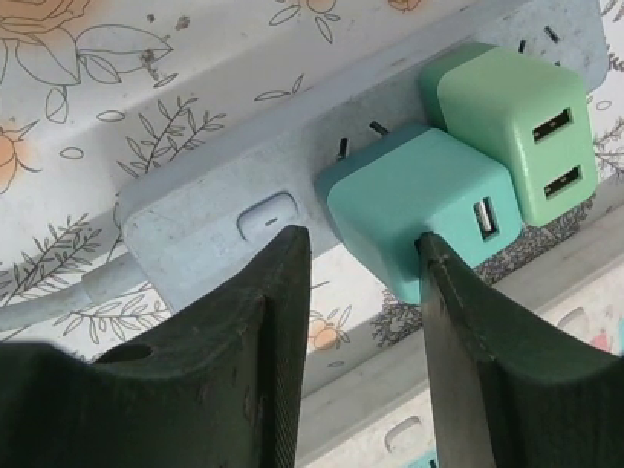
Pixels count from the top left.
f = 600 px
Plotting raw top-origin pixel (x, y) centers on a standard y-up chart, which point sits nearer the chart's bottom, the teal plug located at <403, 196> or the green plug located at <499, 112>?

the green plug

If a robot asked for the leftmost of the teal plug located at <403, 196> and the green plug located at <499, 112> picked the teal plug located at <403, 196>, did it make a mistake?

no

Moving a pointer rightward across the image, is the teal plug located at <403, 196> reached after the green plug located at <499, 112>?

no

